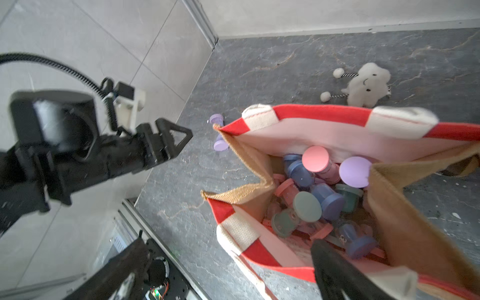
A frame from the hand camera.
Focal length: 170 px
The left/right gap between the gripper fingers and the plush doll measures 0.269 m right.
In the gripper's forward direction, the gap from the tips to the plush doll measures 0.293 m.
